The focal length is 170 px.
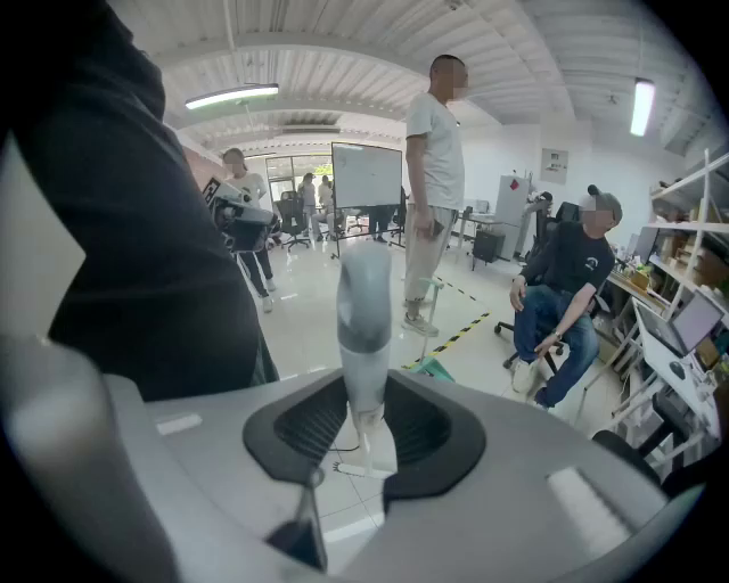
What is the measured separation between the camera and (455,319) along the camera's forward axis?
1.47 m

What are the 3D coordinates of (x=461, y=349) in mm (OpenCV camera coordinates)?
(729, 463, 1176)

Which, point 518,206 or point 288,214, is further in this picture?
point 288,214

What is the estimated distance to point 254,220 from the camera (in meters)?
0.28

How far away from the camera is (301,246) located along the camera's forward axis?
11.769 feet

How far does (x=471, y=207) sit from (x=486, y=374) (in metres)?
2.37

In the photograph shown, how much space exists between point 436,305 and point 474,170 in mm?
3562

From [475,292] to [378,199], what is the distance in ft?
6.29

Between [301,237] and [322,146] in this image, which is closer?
[301,237]

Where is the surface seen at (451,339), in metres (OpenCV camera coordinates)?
(0.681, 0.411, 1.264)

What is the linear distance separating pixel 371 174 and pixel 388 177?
1.034 feet

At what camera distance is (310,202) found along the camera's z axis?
11.623 ft

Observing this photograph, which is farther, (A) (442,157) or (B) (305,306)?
(B) (305,306)

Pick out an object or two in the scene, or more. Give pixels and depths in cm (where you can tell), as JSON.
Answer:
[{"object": "white-grey broom handle", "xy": [365, 325]}, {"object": "dustpan", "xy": [440, 370], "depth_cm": 100.1}]

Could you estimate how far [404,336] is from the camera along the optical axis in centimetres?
132.7

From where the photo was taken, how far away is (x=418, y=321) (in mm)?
1346

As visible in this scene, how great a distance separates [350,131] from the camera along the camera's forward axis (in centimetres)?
392.3

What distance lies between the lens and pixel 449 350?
46.44 inches
